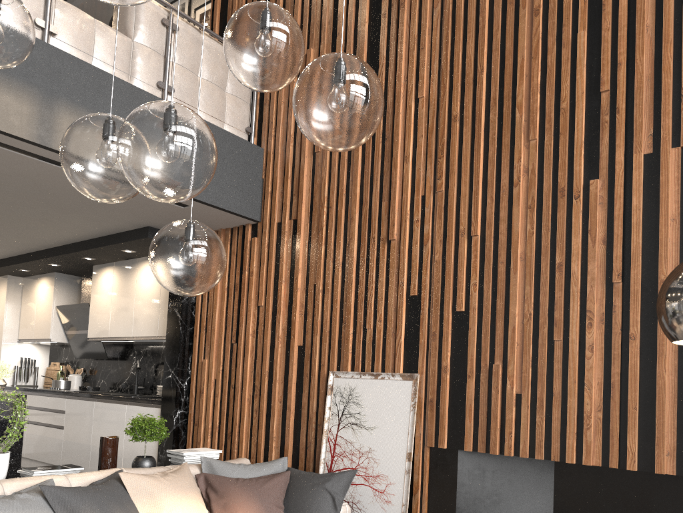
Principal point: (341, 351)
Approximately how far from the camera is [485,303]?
3.46m

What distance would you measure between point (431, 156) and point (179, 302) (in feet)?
8.34

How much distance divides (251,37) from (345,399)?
2.69 meters

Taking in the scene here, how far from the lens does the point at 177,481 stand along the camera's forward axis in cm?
329

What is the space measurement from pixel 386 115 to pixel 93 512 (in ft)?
10.1

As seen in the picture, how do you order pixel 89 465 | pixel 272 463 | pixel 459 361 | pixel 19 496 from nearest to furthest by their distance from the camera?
pixel 19 496, pixel 459 361, pixel 272 463, pixel 89 465

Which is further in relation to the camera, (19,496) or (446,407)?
(446,407)

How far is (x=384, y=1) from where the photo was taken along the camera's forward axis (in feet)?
13.5

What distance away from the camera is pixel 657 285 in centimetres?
292

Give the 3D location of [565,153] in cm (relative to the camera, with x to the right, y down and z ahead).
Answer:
(124, -110, 323)

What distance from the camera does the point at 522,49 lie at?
135 inches

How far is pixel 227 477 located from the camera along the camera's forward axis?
3.62 metres

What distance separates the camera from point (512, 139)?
136 inches

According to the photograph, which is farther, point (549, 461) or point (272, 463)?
point (272, 463)

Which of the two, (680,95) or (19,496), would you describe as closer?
(19,496)

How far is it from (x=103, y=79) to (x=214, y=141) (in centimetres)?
278

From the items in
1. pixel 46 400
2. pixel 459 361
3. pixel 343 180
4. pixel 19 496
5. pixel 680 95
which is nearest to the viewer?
pixel 19 496

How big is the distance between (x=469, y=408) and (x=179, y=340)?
2.72m

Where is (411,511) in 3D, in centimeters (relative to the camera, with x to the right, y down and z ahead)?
(44, 100, 368)

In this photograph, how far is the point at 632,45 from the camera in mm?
3082

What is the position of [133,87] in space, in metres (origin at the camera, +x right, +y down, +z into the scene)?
(-1.36, -1.72, 3.82)

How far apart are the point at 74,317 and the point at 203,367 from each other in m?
2.67

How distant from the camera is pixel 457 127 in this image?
3669mm
